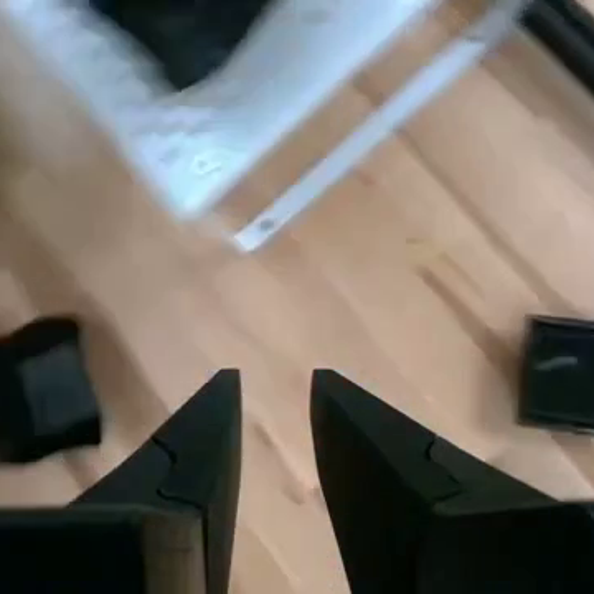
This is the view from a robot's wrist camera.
What direction, left or right, puts the gripper in line with the small square plate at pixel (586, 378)?
1. right 2. left
1
Advance the TCP 4.7 inches along its approach direction: would it remain short of the small square plate?
1. No 2. Yes
2
